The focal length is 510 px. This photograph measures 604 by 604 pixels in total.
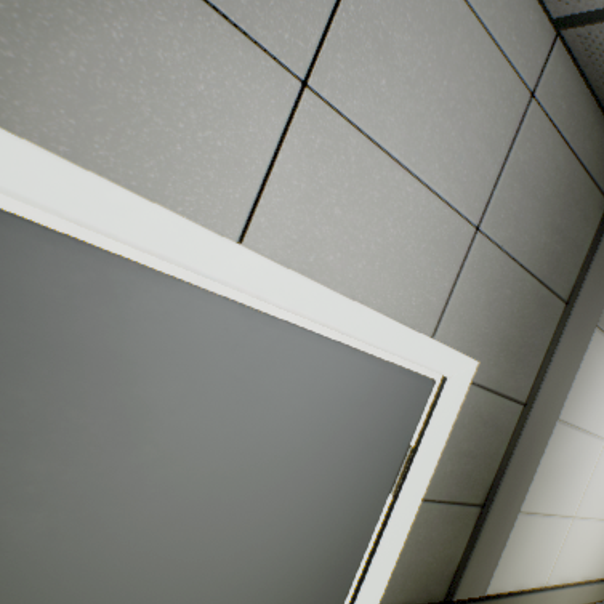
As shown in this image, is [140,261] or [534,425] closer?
[140,261]

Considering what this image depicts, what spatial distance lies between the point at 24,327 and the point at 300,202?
26.1 inches

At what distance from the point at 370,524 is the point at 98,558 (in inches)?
36.1

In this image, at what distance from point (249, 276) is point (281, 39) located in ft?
1.71

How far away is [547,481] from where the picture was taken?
2.54m

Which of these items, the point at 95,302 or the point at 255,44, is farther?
the point at 255,44

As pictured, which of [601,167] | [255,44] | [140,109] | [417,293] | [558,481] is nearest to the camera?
[140,109]

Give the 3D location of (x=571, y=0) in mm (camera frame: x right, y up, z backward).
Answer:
(819, 907, -1566)

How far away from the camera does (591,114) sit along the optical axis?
1.99m

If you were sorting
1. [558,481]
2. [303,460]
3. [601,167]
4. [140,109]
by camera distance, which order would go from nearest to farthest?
1. [140,109]
2. [303,460]
3. [601,167]
4. [558,481]

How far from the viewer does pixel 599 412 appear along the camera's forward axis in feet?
9.00

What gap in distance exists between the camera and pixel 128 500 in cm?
117

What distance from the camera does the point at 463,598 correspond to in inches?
87.2

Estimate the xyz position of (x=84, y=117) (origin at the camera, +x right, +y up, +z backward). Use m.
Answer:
(-0.39, 0.33, -0.98)

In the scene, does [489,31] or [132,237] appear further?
[489,31]

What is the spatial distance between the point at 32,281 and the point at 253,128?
0.56 meters

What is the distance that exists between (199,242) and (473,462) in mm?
1538

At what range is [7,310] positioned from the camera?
95 centimetres

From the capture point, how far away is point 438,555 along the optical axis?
2.06 m

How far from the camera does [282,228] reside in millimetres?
1271

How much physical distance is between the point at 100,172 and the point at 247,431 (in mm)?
701

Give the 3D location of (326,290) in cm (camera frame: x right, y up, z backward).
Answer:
(7, 3, -136)

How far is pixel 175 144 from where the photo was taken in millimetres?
1080
